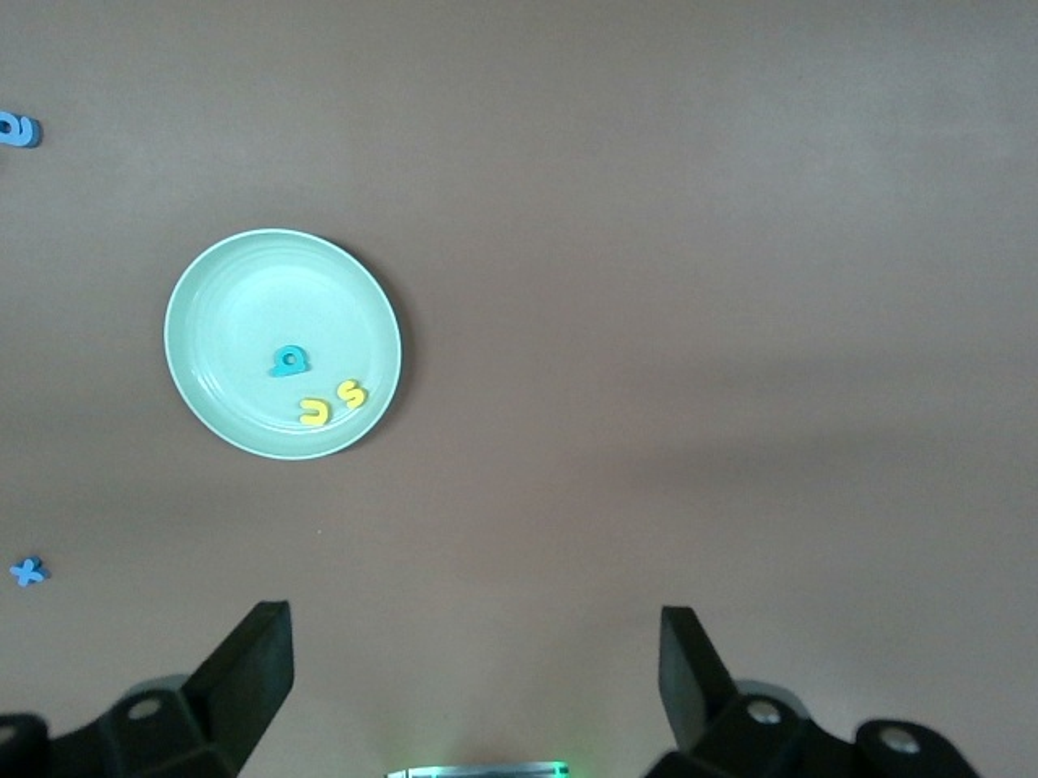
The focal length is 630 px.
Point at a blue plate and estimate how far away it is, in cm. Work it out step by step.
Pixel: (279, 323)
Opposite edges: (197, 258), (369, 430)
Span in pixels = √((369 - 197)² + (430 - 258)²) = 243 px
Physical span ≈ 20.0 cm
Distance from the camera = focal length · physical span / span in pixels = 630 · 20.0 / 243 = 51.9 cm
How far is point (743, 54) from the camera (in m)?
0.51
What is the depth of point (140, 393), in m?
0.56
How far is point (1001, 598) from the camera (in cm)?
64.4
